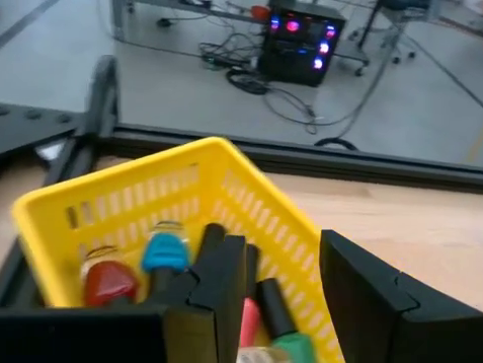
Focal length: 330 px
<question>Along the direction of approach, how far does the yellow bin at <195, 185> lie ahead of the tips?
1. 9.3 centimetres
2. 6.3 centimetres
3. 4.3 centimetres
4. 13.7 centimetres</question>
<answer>1.</answer>
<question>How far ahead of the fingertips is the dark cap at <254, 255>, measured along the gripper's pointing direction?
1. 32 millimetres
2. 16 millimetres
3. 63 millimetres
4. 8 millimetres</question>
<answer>3.</answer>
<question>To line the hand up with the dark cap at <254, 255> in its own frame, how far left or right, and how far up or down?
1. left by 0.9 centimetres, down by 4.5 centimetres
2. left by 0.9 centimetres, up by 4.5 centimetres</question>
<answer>1.</answer>
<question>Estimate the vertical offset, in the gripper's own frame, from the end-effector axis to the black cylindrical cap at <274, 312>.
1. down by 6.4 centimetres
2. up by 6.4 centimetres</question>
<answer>1.</answer>
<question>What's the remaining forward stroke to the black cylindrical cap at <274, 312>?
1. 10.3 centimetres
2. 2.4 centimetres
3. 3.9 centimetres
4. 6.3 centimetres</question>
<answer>3.</answer>
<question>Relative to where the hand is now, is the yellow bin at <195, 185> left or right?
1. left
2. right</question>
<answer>1.</answer>
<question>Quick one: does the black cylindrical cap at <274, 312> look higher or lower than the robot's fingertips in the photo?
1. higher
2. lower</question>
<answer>2.</answer>
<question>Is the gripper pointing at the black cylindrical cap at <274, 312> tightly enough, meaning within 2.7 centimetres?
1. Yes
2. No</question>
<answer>2.</answer>
